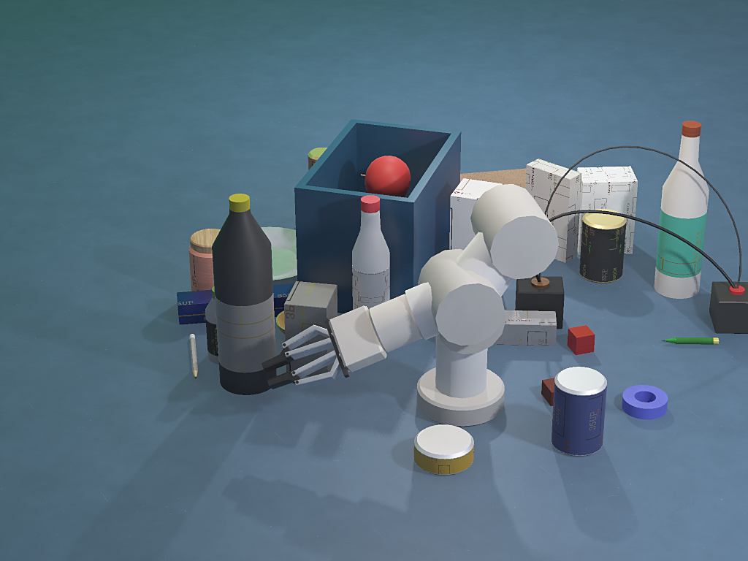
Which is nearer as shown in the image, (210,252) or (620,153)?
(210,252)

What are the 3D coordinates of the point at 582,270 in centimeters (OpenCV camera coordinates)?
(35.9, -1.7, 278.3)

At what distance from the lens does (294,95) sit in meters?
3.553

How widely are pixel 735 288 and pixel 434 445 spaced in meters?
0.643

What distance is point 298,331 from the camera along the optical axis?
2477 mm

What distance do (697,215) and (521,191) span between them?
455 millimetres

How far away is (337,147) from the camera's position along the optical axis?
275.1 cm

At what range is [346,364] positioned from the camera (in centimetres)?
230.6

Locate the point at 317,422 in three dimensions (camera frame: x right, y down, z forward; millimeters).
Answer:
(-84, 211, 2396)

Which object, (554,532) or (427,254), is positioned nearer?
(554,532)

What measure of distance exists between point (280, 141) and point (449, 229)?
0.635m

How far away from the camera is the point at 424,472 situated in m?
2.280

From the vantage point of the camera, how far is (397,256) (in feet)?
8.550

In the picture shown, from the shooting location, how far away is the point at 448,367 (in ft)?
7.774

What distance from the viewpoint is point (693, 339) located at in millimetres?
2585

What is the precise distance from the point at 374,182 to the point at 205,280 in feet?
1.067

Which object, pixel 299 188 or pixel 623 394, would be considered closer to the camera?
pixel 623 394

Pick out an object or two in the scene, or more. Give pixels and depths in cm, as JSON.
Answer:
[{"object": "bottle", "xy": [370, 258], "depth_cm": 255.4}, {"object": "cube", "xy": [581, 340], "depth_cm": 255.2}]
